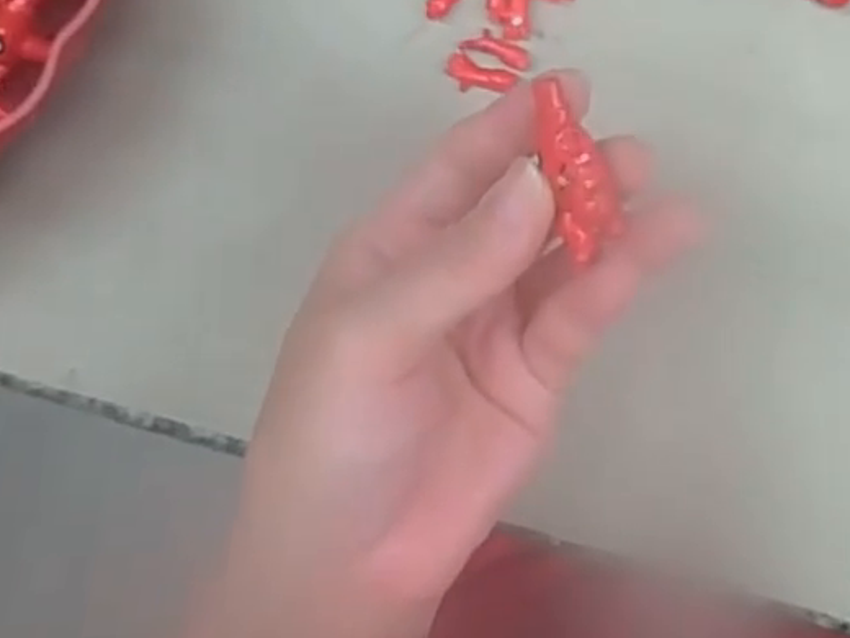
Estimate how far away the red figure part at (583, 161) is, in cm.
23.3
